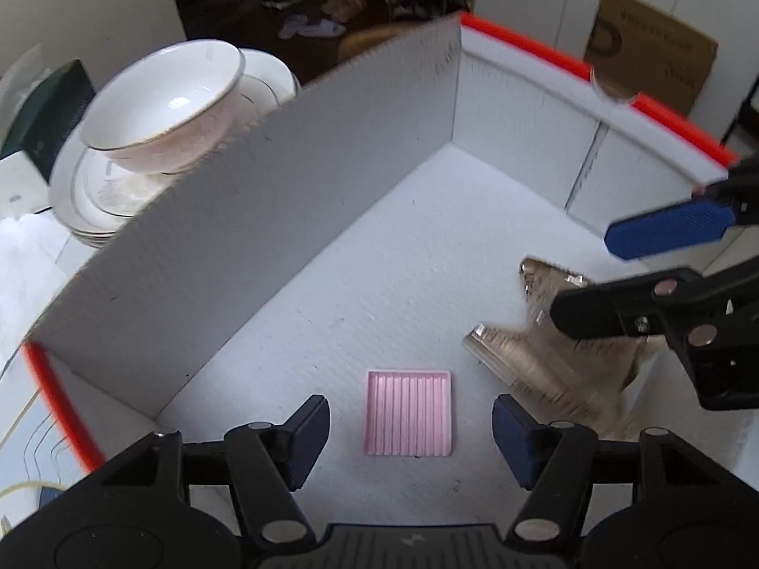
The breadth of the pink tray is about 0.042 m.
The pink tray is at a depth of 0.210 m.
